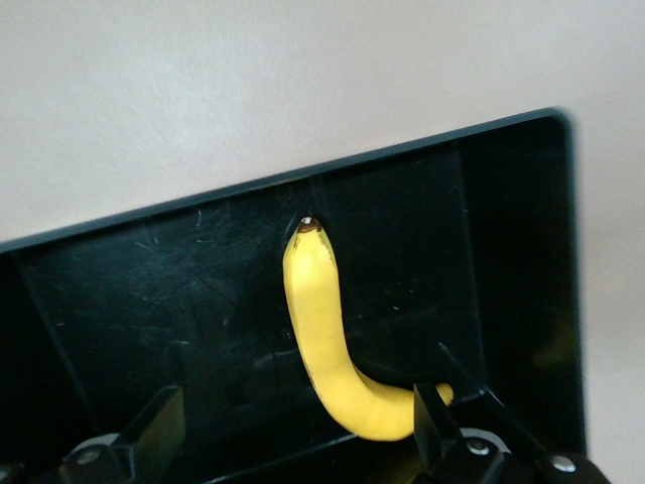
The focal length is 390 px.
**Question:** Range to pixel (544, 447)?
[A] 14.4 centimetres
[B] 27.9 centimetres
**Answer:** B

**Question:** Estimate the true distance between pixel (259, 270) and pixel (544, 447).
[A] 11.3 centimetres
[B] 24.1 centimetres
[C] 2.5 centimetres
[D] 5.3 centimetres
**Answer:** B

**Question:** How far does pixel (259, 270) lie from the point of view of this shot?
[A] 96.8 centimetres
[B] 27.6 centimetres
[C] 51.7 centimetres
[D] 14.7 centimetres
**Answer:** B

**Question:** Need depth of pixel (613, 372) from the camera.
[A] 35.7 centimetres
[B] 57.7 centimetres
**Answer:** A

**Question:** Find the distance between pixel (613, 372) and pixel (545, 466).
[A] 52.7 centimetres
[B] 81.4 centimetres
[C] 125.5 centimetres
[D] 34.2 centimetres
**Answer:** D

**Question:** Distance of pixel (249, 305) relative to pixel (478, 356)?
[A] 2.2 centimetres
[B] 9.4 centimetres
[C] 4.6 centimetres
[D] 19.4 centimetres
**Answer:** D

**Question:** For this image, determine the depth of pixel (545, 466).
[A] 9.6 centimetres
[B] 4.5 centimetres
**Answer:** A

**Question:** Work out how far pixel (249, 305) is from the camera's viewpoint.
[A] 28.0 centimetres
[B] 50.8 centimetres
**Answer:** A

